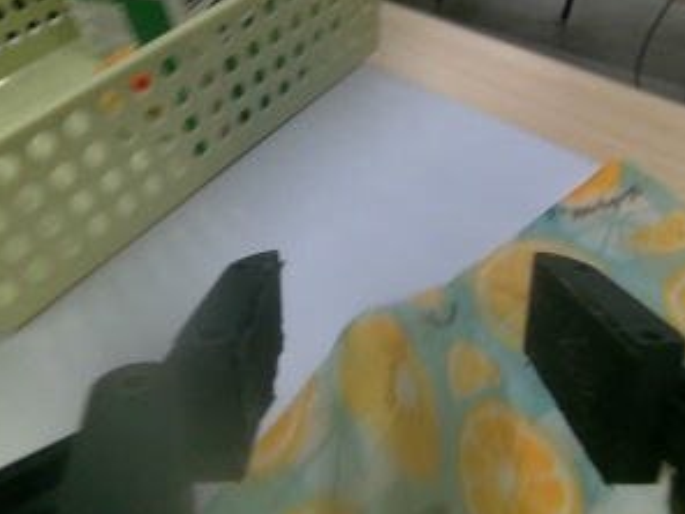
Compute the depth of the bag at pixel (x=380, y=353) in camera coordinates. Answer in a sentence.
The bag at pixel (x=380, y=353) has a depth from the camera of 19.6 cm.
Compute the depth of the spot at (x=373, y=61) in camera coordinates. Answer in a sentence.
The spot at (x=373, y=61) has a depth from the camera of 35.0 cm.
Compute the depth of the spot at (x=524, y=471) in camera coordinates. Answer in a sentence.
The spot at (x=524, y=471) has a depth from the camera of 16.4 cm.
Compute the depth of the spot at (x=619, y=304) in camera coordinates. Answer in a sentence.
The spot at (x=619, y=304) has a depth from the camera of 7.6 cm.
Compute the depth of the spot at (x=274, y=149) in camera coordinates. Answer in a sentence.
The spot at (x=274, y=149) has a depth from the camera of 27.9 cm.
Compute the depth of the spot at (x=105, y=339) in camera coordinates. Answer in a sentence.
The spot at (x=105, y=339) has a depth from the camera of 21.5 cm.
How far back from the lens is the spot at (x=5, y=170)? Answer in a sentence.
Judging by eye, the spot at (x=5, y=170) is 18.2 cm from the camera.
